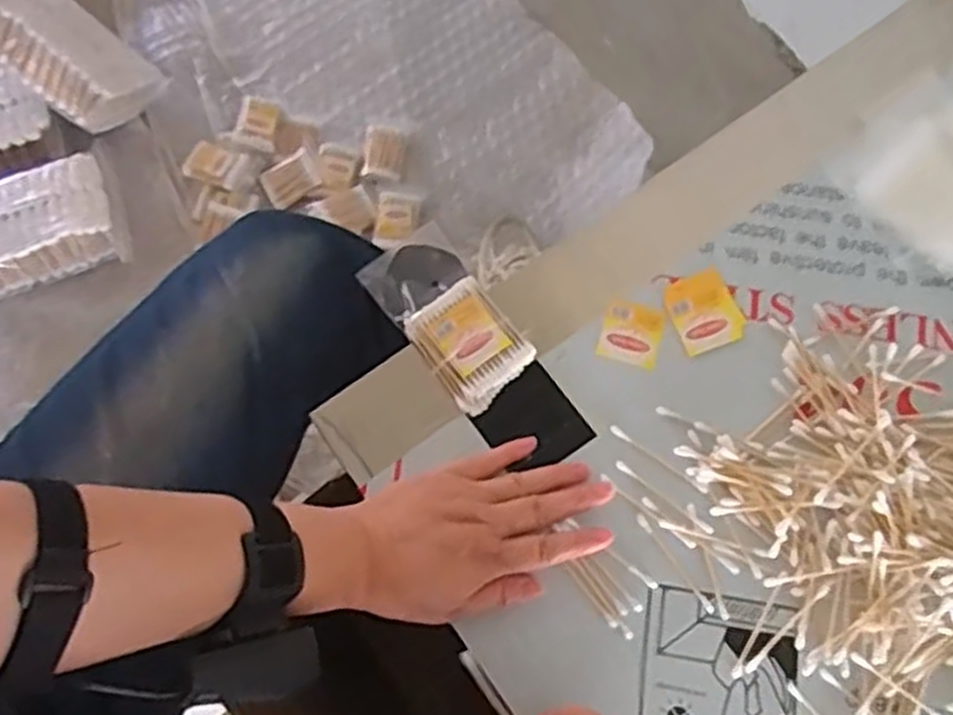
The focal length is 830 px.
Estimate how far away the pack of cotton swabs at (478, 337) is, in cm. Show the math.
Opposite edges: (413, 313), (487, 408)
Actual size ≈ 8.1 cm
Size in pixels = √((487 − 413)² + (408 − 313)²) = 120 px
Distance = focal length × actual size ÷ size in pixels = 830 × 8.1 ÷ 120 = 56.0 cm
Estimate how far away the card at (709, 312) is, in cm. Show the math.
Opposite edges: (685, 276), (720, 347)
Actual size ≈ 5.4 cm
Size in pixels = √((720 − 685)² + (347 − 276)²) = 79 px
Distance = focal length × actual size ÷ size in pixels = 830 × 5.4 ÷ 79 = 56.7 cm
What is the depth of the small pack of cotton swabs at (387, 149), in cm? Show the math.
Opposite edges: (385, 125), (385, 179)
Actual size ≈ 6.9 cm
Size in pixels = 179 − 125 = 54 px
Distance = focal length × actual size ÷ size in pixels = 830 × 6.9 ÷ 54 = 106.1 cm
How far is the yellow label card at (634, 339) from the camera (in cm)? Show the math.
Opposite edges: (601, 323), (662, 338)
Actual size ≈ 4.2 cm
Size in pixels = √((662 − 601)² + (338 − 323)²) = 63 px
Distance = focal length × actual size ÷ size in pixels = 830 × 4.2 ÷ 63 = 55.3 cm
